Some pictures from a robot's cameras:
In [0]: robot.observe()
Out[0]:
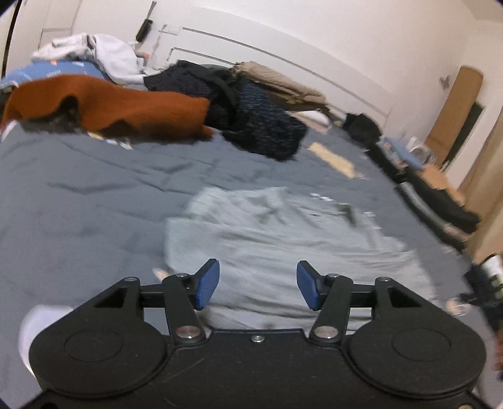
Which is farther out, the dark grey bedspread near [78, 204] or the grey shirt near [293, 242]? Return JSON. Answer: {"answer": "grey shirt"}
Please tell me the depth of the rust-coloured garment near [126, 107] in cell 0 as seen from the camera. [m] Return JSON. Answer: {"answer_m": 0.368}
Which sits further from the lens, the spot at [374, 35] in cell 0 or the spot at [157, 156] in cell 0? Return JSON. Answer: {"answer": "spot at [374, 35] in cell 0"}
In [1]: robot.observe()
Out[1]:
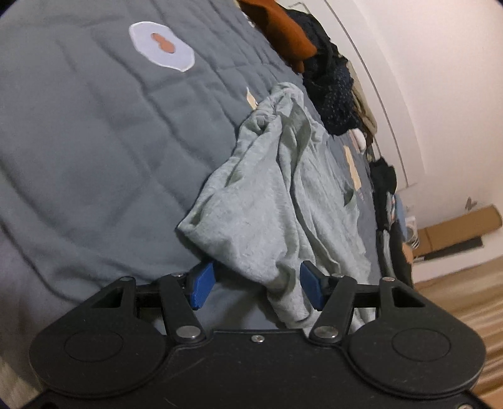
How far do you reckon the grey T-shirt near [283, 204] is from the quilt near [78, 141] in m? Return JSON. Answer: {"answer_m": 0.157}
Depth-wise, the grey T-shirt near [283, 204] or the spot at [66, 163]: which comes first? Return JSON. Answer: {"answer": "spot at [66, 163]"}
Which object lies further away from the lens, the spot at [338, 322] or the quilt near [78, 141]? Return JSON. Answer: {"answer": "quilt near [78, 141]"}
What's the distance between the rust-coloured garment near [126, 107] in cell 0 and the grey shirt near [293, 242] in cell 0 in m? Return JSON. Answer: {"answer_m": 0.385}
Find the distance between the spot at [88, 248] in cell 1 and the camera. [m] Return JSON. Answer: {"answer_m": 0.083}
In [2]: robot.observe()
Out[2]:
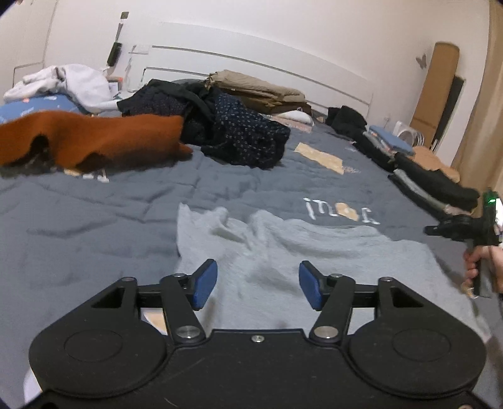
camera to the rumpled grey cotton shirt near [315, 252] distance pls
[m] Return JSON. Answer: {"answer_m": 0.298}
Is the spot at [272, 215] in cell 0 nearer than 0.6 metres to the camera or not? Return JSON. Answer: {"answer": true}
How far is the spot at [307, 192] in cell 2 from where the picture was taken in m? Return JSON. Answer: {"answer_m": 0.511}
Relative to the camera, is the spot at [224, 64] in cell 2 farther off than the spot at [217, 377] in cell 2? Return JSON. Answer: {"answer": true}
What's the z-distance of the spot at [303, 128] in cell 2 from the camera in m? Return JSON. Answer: {"answer_m": 1.239}
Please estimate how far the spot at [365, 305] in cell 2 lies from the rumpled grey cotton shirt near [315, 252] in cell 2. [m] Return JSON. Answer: {"answer_m": 0.209}
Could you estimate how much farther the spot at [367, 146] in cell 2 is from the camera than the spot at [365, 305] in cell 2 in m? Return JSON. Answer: {"answer_m": 1.063}
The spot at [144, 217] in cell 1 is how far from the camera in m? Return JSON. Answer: {"answer_m": 0.112}
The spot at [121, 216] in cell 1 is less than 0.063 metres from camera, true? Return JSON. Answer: {"answer": false}
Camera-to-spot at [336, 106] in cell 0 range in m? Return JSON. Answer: {"answer_m": 1.589}
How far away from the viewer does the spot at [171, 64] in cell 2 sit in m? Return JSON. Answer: {"answer_m": 1.315}
